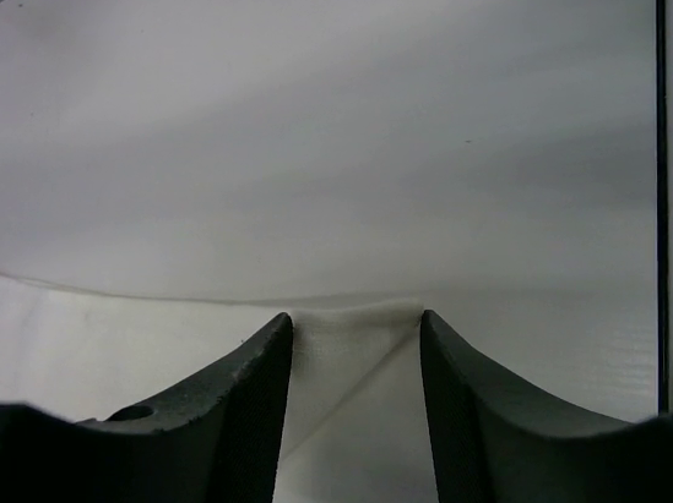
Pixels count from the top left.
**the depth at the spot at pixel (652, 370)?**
11.5 cm

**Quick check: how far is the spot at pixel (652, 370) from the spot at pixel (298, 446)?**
11.2 cm

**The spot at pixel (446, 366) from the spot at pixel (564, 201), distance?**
7.0 cm

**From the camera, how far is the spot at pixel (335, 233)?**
18.5 cm

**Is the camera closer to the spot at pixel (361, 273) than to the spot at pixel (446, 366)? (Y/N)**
N

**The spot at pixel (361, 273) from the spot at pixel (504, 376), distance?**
8.5 cm

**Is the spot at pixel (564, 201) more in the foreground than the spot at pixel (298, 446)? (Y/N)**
Y

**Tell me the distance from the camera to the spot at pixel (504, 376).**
9.4 cm

